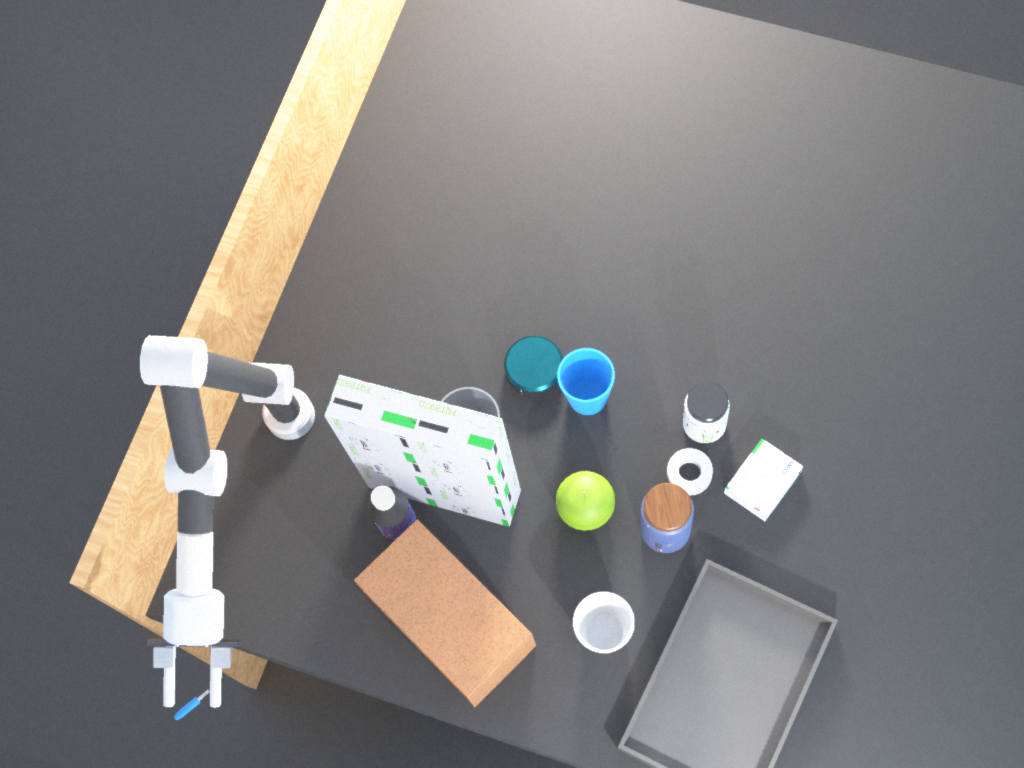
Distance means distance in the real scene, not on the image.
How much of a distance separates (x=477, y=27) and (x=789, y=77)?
493mm

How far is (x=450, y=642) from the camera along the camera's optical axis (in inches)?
75.66

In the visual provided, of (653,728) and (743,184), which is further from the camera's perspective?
(743,184)

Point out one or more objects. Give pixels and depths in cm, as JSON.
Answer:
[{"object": "can", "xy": [533, 366], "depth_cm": 210.7}]

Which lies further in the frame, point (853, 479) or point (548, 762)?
point (548, 762)

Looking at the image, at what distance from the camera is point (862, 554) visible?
2018mm

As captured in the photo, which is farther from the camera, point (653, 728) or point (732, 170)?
point (732, 170)

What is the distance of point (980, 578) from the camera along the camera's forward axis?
199.5 centimetres

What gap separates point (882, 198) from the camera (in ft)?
7.189

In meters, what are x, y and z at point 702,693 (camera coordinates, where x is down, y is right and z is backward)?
(0.410, 0.253, -1.969)

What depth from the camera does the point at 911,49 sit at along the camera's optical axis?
9.913 feet

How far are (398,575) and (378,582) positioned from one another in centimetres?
2.8

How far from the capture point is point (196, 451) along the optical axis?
5.535 ft

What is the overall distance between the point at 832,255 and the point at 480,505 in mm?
642

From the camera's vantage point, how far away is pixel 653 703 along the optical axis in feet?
6.462

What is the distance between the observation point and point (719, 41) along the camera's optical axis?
2301 millimetres

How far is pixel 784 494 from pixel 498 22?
87.5 cm

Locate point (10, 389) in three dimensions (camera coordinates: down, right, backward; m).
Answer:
(0.011, -0.987, -2.922)
